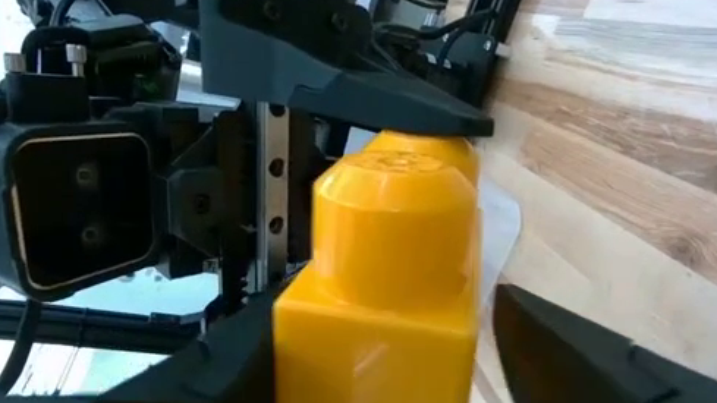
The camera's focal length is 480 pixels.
Question: Along the viewing direction, how far away is point (305, 301) (cm)? Round it. Number only.
Answer: 7

Question: Can you tell how far point (427, 60) is from the camera (cm)? Round it. Number only.
Answer: 51

Question: Can you tell if point (455, 56) is more than 20 cm away from the camera? (Y/N)
Answer: Y

Question: Which is further into the scene, point (519, 57) or point (629, 326)?
Answer: point (519, 57)

Question: What's the depth of point (566, 126) in this frame (cm)? Round it. Number only.
Answer: 39

Question: How far away does point (626, 315) sit from the point where this was shot (cm)? Round it. Number only.
Answer: 31

Question: how far between point (305, 301) and point (629, 326)
Report lengths in cm. Round it. Number only.
Answer: 30

